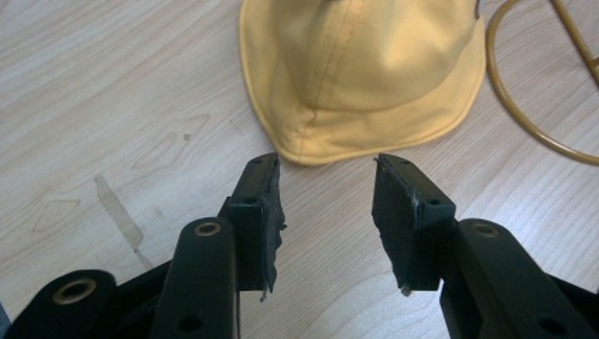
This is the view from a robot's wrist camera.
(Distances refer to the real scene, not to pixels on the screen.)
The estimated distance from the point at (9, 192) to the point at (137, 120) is 91 mm.
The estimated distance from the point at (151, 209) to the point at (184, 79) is 95 mm.
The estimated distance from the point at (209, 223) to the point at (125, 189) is 154 mm.
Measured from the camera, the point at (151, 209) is 195 mm away.
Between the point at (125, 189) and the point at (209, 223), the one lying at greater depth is the point at (125, 189).
